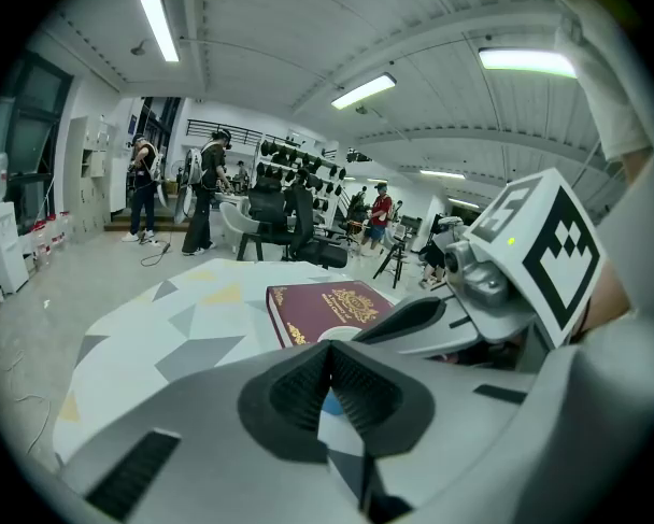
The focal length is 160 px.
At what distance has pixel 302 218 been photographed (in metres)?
1.42

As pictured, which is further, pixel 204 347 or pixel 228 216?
pixel 228 216

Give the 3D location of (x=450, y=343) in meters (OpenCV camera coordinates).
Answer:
(0.069, 0.046, 0.073)

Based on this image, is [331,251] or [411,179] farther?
[411,179]

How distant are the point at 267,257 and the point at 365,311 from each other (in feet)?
3.37

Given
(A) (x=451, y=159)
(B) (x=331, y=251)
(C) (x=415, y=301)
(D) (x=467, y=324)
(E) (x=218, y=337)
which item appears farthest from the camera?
(A) (x=451, y=159)

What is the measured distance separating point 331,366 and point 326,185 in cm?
378.7

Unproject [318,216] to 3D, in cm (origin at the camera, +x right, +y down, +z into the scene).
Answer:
(-17.6, -99.2, 346.6)

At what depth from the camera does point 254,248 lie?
1.10 metres

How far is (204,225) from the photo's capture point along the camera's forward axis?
1.82 meters

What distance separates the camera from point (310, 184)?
144.3cm

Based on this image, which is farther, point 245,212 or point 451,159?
point 451,159

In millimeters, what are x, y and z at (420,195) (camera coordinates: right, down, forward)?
(2922, -2092, 4479)

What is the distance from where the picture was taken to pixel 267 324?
24.5cm

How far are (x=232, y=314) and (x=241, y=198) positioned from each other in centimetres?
211.8

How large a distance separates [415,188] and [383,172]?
1159 millimetres

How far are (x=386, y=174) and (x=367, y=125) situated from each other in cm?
192.0

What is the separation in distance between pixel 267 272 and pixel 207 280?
0.480 ft

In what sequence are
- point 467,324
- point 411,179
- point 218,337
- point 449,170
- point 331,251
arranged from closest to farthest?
point 467,324 → point 218,337 → point 331,251 → point 449,170 → point 411,179

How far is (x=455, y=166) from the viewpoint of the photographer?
306.6cm

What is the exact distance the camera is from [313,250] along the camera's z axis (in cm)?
149.2

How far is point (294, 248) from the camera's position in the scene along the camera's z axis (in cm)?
149.4

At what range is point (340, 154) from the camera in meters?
3.64
